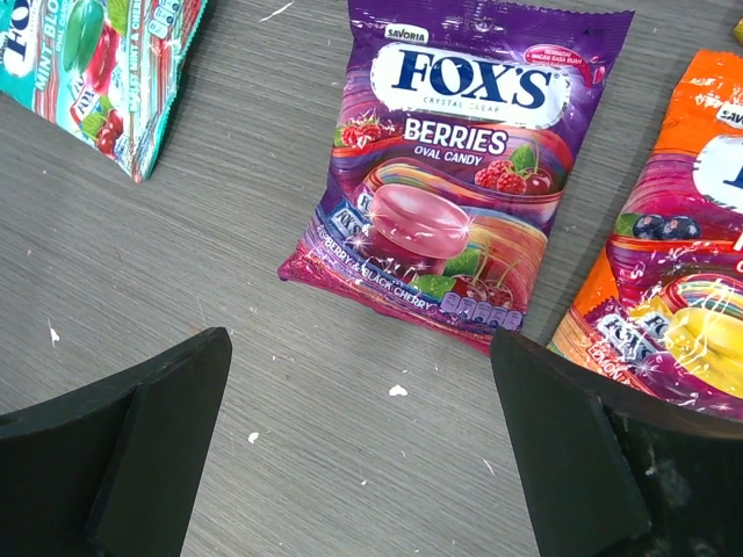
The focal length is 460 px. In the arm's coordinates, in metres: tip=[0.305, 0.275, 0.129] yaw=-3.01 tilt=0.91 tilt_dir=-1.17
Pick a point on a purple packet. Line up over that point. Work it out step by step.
Purple packet: at (470, 98)
Where the gripper would land: (420, 316)
Error right in the image ≈ 0.027 m
Error up in the image ≈ 0.107 m
Image right, in the arm's axes = (cos(yaw), sin(yaw)) = (cos(-3.01), sin(-3.01)) = (-0.991, -0.131)
Image up, in the arm's axes = (-sin(yaw), cos(yaw)) = (0.131, -0.991)
Move = error right · image right + error up · image up = 0.027 · (-0.991, -0.131) + 0.107 · (0.131, -0.991) = (-0.013, -0.110) m
Target = tip + move = (0.305, 0.275) + (-0.013, -0.110) = (0.292, 0.165) m
Distance to move = √((-0.013)² + (-0.110)²) = 0.111 m
Lined up before moving (within 0.02 m)? 0.111 ≥ 0.02, so no
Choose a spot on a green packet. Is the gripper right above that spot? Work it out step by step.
Green packet: at (94, 64)
Where the gripper would land: (420, 316)
Error right in the image ≈ -0.215 m
Error up in the image ≈ 0.162 m
Image right, in the arm's axes = (cos(yaw), sin(yaw)) = (cos(-3.01), sin(-3.01)) = (-0.991, -0.131)
Image up, in the arm's axes = (-sin(yaw), cos(yaw)) = (0.131, -0.991)
Move = error right · image right + error up · image up = -0.215 · (-0.991, -0.131) + 0.162 · (0.131, -0.991) = (0.234, -0.132) m
Target = tip + move = (0.305, 0.275) + (0.234, -0.132) = (0.539, 0.143) m
Distance to move = √(0.234² + (-0.132)²) = 0.269 m
Lined up (within 0.02 m)? 0.269 ≥ 0.02, so no
